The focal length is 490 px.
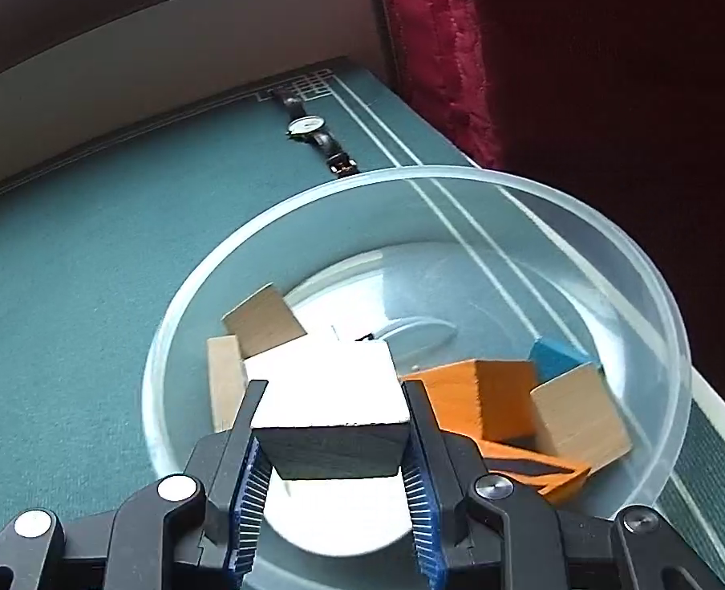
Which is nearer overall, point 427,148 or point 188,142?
point 427,148

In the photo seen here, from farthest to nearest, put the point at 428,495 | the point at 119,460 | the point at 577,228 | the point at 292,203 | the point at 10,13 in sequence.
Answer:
the point at 10,13 → the point at 292,203 → the point at 577,228 → the point at 119,460 → the point at 428,495

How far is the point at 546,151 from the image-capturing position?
13.65 inches

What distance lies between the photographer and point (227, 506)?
0.074 m

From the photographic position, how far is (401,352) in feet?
0.744

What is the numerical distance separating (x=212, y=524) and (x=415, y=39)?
412 millimetres

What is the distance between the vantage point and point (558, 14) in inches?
11.03

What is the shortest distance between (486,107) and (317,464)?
30.1 centimetres

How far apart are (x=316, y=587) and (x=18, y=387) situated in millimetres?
227

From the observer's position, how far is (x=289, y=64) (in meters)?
0.514

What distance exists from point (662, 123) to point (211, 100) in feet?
1.490

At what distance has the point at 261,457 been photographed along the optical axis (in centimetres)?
9.7

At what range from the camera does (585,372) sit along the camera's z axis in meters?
0.180

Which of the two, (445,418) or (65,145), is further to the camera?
(65,145)

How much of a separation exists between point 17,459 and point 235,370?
0.146m

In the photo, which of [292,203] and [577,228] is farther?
[292,203]

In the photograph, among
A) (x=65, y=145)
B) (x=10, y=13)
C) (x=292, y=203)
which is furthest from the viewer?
(x=65, y=145)

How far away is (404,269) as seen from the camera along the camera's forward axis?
0.271 meters

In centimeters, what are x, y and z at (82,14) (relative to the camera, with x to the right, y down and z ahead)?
(-29.1, -28.8, 39.3)

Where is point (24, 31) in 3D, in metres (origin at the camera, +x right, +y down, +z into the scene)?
(-0.356, -0.273, 0.376)

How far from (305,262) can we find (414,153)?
136 millimetres

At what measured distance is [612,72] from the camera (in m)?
0.312

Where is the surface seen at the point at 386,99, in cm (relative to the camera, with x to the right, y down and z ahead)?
(2.3, -17.6, 42.4)
